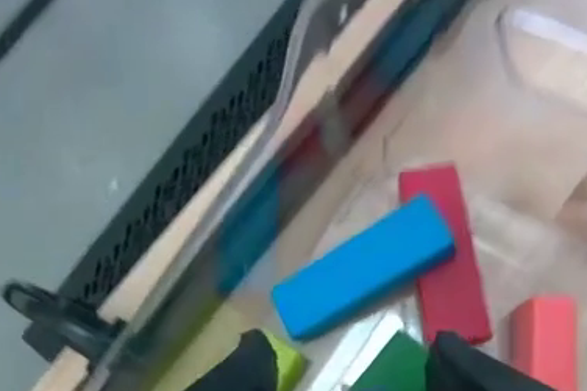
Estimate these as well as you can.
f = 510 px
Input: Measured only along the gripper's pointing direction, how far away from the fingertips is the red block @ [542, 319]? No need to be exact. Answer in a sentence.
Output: The gripper's remaining advance to be level with the red block @ [542, 319] is 7 cm.
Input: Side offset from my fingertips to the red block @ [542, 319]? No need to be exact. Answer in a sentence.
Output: To be in line with the red block @ [542, 319], the fingertips should slide 7 cm right.
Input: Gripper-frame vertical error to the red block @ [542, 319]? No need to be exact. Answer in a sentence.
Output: For the arm to point straight at the red block @ [542, 319], its up/down shift in the gripper frame is 2 cm down.
